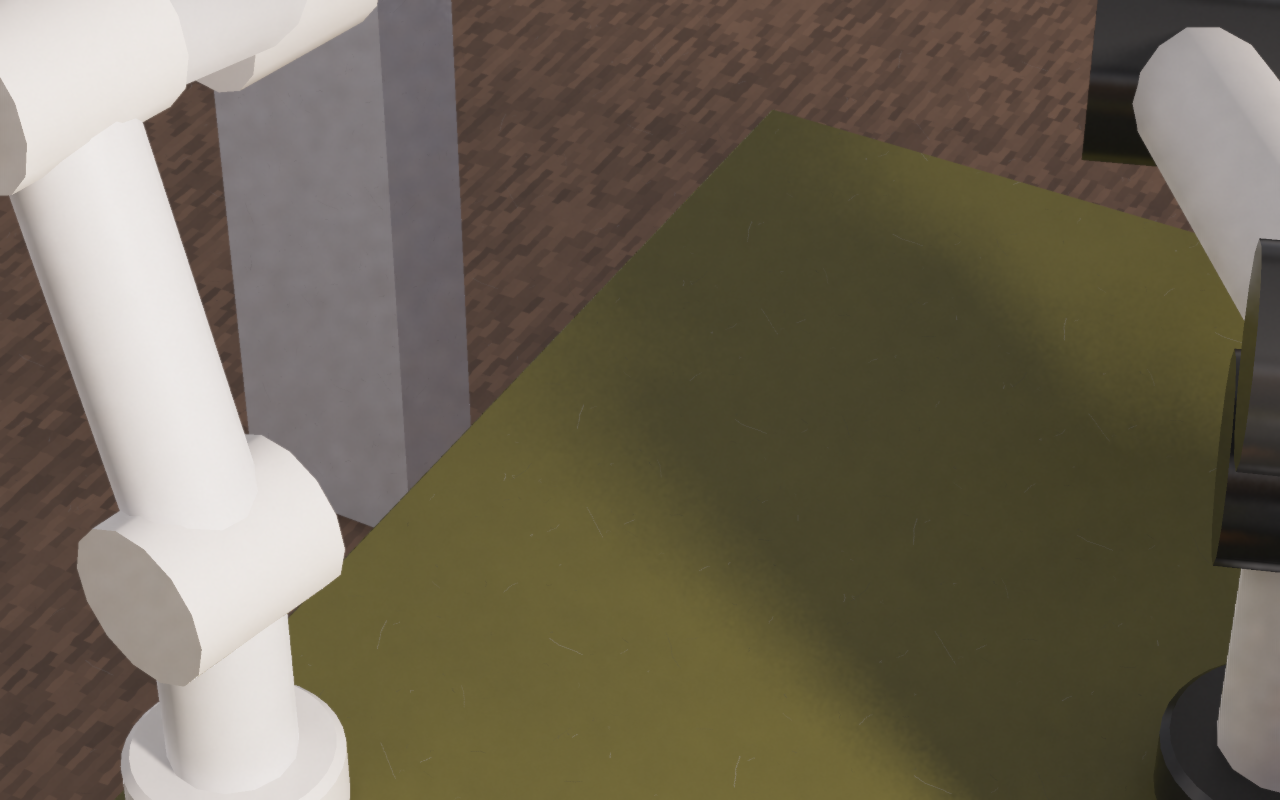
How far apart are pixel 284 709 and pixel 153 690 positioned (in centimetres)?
122.7

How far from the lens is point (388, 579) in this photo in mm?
1495

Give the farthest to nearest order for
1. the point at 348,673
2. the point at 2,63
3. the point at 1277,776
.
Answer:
the point at 348,673 > the point at 1277,776 > the point at 2,63

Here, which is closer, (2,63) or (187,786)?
(2,63)

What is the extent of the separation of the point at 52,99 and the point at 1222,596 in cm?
63.0

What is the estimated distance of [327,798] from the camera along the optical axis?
1.341 m

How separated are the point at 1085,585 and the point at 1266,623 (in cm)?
20.9

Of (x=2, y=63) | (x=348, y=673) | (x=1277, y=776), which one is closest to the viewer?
(x=2, y=63)

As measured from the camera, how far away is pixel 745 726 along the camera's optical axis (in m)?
1.415

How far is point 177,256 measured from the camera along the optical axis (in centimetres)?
122.1

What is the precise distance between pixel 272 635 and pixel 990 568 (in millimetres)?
381

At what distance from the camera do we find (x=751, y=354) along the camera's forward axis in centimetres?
163.5

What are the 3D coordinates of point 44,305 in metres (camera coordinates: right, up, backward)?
(-0.562, 0.089, -2.940)

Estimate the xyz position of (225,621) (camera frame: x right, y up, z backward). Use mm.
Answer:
(-167, -89, -1252)

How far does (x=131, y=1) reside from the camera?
3.862 ft

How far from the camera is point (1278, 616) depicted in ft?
4.197

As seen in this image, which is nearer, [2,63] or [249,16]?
[2,63]

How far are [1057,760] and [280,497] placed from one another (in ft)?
1.237

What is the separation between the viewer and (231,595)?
1.251m

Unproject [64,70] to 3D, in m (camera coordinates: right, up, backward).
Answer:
(-0.213, 0.122, -1.155)

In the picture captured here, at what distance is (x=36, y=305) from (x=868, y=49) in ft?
3.051

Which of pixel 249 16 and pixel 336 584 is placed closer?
pixel 249 16

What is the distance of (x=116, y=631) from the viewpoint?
1288 millimetres
